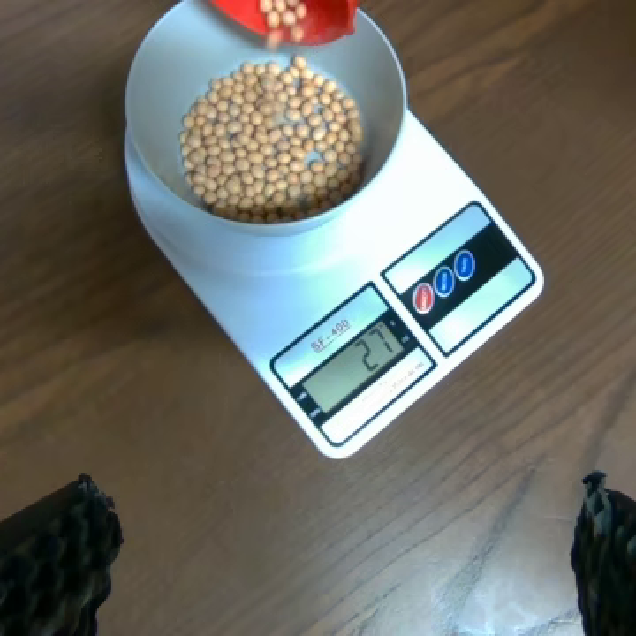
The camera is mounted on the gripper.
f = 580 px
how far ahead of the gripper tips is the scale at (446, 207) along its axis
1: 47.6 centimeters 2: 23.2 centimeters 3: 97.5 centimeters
2

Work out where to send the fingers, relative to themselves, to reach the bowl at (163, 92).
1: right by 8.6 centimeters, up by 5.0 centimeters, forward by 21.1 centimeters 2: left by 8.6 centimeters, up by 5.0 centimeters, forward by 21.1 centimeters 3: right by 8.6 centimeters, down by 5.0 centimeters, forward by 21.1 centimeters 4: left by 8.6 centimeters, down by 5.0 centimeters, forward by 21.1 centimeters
2

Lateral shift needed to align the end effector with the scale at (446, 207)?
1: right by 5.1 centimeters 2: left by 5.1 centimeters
1

